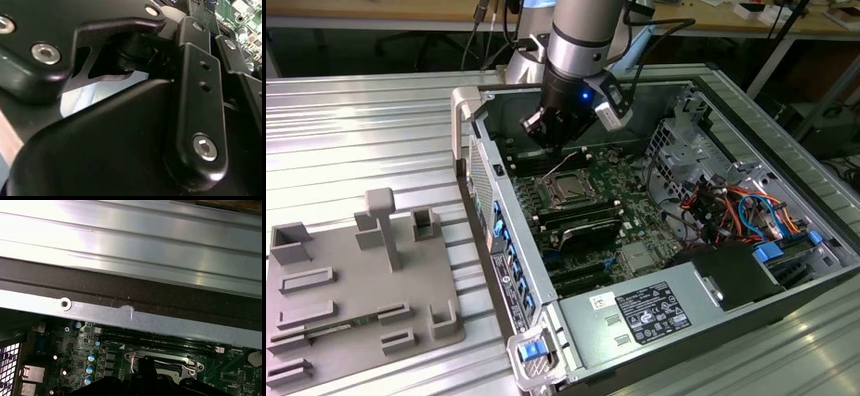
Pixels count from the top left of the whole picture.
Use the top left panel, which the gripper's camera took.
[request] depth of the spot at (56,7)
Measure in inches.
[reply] 3.7 in.
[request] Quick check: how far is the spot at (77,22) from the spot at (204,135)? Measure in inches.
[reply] 2.0 in.
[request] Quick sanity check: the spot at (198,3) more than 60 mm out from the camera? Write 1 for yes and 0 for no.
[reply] 1
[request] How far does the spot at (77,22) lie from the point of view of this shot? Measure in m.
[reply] 0.093 m.
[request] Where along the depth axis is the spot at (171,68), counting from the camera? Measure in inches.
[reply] 4.3 in.
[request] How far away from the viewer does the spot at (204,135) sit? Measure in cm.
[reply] 7.4 cm.
